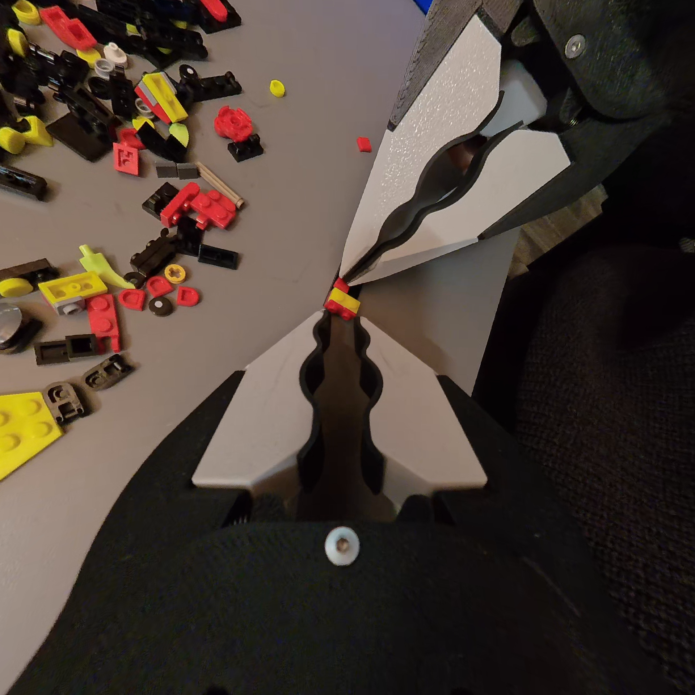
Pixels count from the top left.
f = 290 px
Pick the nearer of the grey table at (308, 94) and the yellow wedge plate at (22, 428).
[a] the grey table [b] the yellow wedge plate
b

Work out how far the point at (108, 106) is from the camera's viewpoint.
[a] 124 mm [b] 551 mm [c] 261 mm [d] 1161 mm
a

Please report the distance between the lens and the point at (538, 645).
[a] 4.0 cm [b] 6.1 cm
a

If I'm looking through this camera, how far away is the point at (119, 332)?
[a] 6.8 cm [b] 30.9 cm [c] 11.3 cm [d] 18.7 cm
c

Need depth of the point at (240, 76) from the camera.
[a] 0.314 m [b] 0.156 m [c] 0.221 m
b

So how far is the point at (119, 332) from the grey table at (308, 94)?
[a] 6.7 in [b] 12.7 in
a

